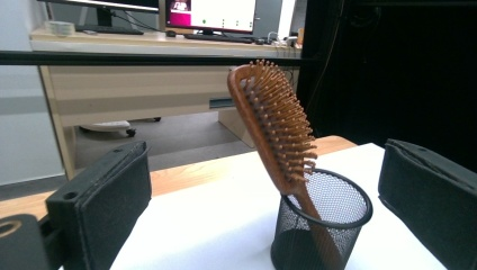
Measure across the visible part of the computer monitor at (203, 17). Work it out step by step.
Real span ≈ 60.7 cm
Edges: (165, 17), (254, 17)
Span in the image = 254 - 165 = 89 px
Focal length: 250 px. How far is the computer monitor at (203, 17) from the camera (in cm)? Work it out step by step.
Depth = focal length * real span / span in the image = 250 * 60.7 / 89 = 170.5 cm
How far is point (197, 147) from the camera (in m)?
1.748
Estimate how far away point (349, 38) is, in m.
1.343
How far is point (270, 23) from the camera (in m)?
4.011
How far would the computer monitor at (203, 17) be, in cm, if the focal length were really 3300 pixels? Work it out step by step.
Depth = focal length * real span / span in the image = 3300 * 60.7 / 89 = 2250.7 cm
